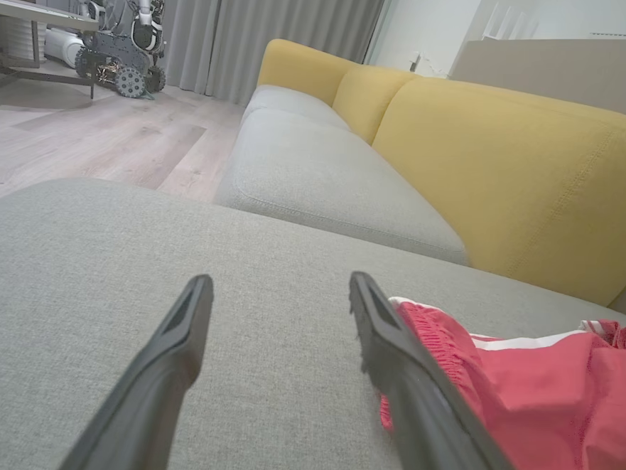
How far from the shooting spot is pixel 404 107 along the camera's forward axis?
145.9 centimetres

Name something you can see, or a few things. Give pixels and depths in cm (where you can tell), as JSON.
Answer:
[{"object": "table", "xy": [1, 11], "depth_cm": 138.1}, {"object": "garment", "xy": [534, 402]}]

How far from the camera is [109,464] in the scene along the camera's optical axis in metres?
0.054

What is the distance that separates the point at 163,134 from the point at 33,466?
2.014 meters

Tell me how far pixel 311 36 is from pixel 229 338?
3602 mm

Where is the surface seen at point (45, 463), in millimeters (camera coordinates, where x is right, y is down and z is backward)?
(-141, 121, -159)

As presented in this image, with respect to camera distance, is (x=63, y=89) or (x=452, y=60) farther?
(x=63, y=89)

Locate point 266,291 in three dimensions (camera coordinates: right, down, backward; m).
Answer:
(-0.045, 0.055, -0.336)

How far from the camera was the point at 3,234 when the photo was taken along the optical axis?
303 millimetres

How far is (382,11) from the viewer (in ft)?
10.411

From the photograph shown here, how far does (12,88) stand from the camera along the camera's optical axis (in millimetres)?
1790

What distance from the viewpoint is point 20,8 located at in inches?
56.70

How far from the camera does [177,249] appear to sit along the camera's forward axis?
0.354 metres

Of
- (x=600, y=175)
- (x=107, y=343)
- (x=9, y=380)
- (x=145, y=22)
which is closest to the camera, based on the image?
(x=9, y=380)

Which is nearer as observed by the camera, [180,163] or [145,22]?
[180,163]

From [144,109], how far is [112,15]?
1.291 metres

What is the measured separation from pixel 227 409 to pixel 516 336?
13.41 inches

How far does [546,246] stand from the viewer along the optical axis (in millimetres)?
726
